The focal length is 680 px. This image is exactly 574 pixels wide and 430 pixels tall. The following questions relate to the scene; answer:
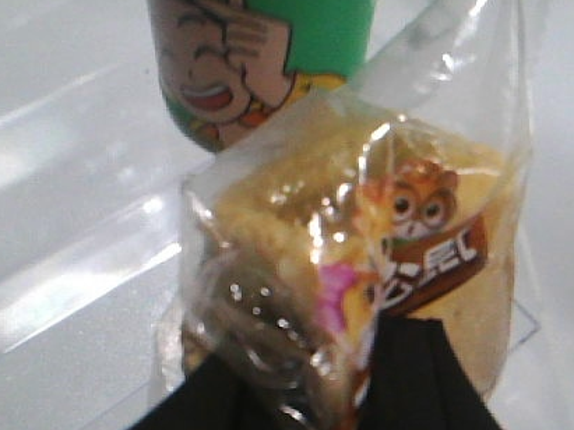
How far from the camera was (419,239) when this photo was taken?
0.382 feet

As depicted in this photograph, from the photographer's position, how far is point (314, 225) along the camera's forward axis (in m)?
0.098

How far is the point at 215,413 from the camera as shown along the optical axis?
0.086m

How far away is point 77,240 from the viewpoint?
42.7cm

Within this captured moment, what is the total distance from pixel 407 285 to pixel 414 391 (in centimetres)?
3.1

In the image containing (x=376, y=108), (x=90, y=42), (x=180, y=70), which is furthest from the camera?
(x=90, y=42)

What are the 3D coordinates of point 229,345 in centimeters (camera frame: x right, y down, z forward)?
(-0.8, 1.9, 9.8)

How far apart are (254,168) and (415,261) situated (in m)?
0.032

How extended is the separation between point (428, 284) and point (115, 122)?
1.303 feet

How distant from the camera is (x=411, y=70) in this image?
0.146 meters

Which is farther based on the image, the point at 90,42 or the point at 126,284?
the point at 90,42

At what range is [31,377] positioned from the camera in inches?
14.88

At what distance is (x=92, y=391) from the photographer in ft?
1.229

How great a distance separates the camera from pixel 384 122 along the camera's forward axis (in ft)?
0.382

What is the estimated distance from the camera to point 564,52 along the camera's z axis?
55.2 cm

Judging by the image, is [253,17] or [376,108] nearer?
[376,108]

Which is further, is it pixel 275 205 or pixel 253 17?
pixel 253 17

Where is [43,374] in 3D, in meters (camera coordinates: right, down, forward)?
(-0.129, 0.085, 0.379)

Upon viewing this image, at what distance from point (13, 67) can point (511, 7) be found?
0.435 meters

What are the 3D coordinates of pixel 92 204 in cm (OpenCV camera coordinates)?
(-12.1, -0.7, 44.3)

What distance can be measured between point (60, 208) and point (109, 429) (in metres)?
0.146

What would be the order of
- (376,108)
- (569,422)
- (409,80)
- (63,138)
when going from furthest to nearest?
(63,138) → (569,422) → (409,80) → (376,108)

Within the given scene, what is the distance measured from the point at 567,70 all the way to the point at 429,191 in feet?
1.588
